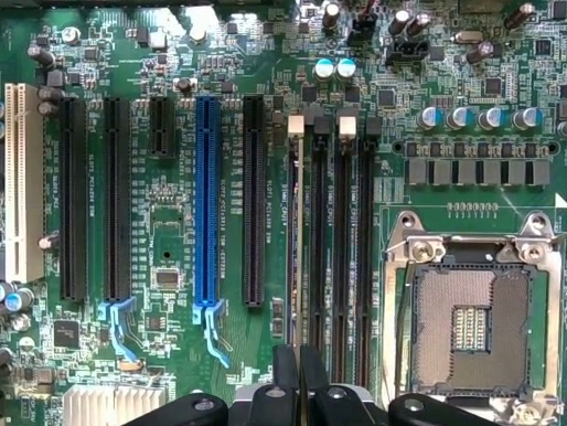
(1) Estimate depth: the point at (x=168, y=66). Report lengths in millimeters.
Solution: 191 mm
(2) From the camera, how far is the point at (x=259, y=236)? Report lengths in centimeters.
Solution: 19.3 cm
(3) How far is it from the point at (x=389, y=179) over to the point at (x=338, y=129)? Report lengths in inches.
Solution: 1.3 in
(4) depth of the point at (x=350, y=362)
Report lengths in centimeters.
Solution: 19.7 cm
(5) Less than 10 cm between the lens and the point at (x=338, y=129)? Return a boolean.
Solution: false
